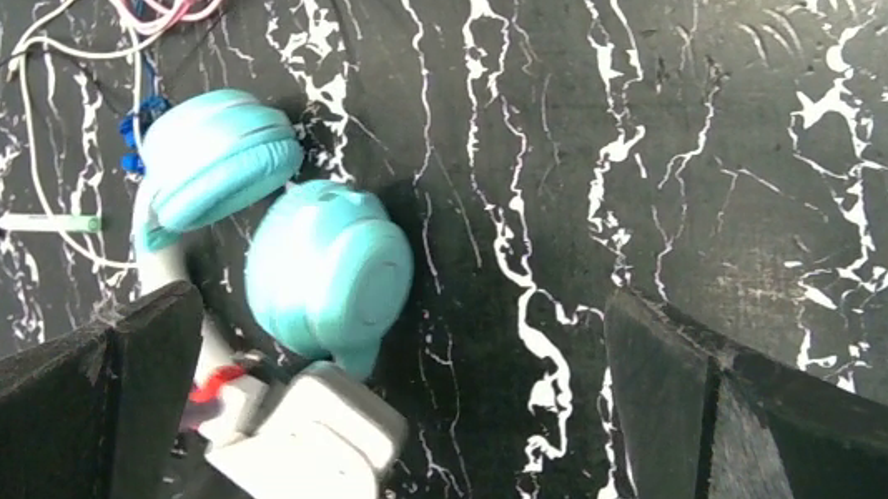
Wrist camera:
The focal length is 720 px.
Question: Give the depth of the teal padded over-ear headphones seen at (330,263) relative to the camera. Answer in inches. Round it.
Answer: ~13 inches

